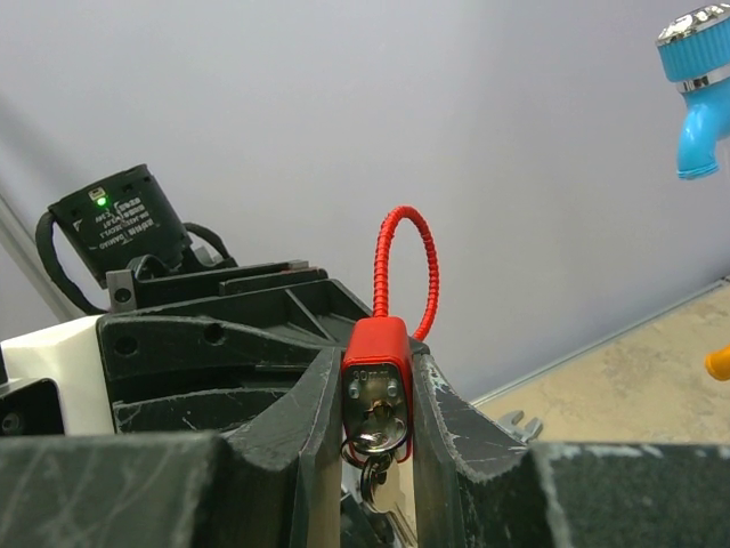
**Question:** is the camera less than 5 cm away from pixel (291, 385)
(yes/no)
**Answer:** No

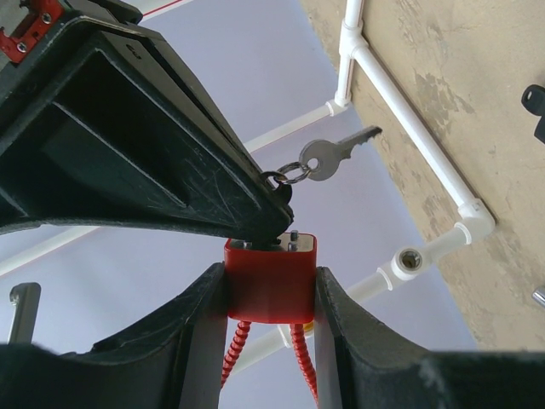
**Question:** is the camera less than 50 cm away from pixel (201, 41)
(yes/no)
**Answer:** No

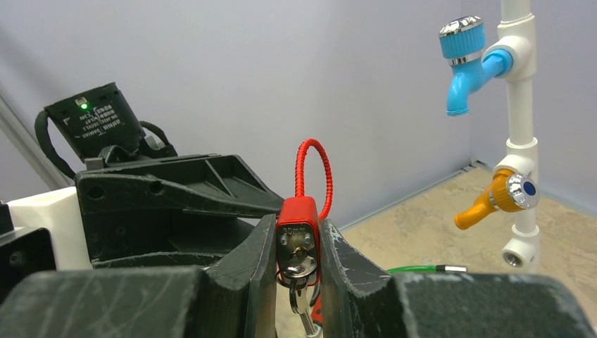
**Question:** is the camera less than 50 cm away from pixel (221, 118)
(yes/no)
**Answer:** No

